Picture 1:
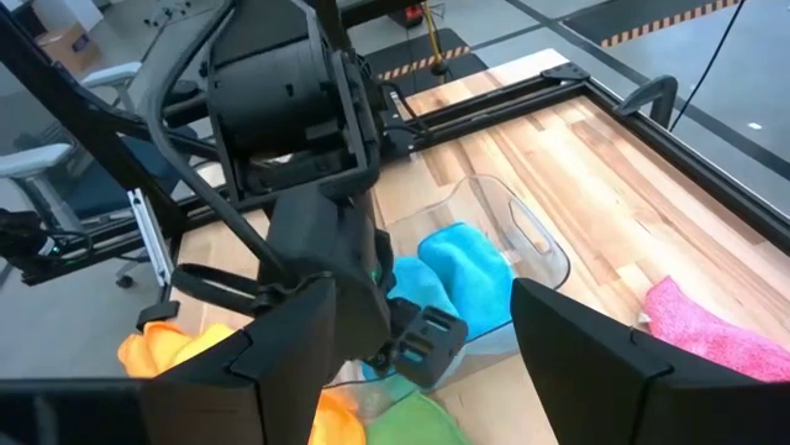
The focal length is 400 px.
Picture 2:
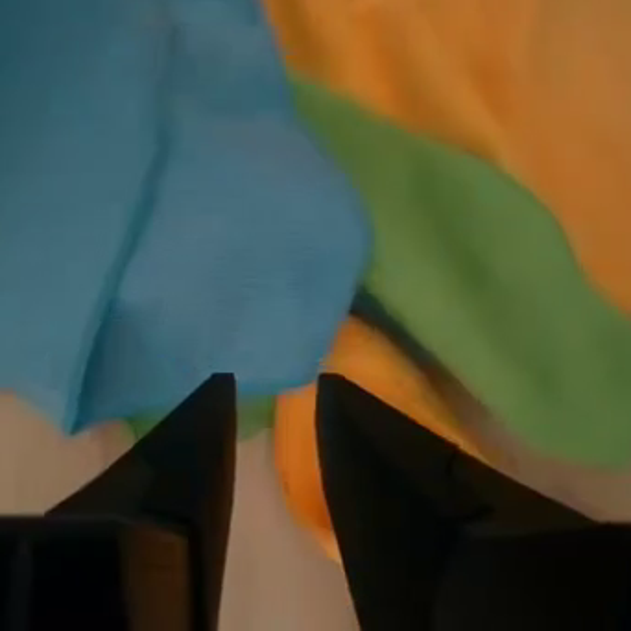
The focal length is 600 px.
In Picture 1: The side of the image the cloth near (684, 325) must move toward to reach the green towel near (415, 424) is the left.
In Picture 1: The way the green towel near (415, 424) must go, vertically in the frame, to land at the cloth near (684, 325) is up.
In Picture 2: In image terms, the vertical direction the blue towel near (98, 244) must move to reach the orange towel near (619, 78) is up.
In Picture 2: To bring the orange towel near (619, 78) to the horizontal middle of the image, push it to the left.
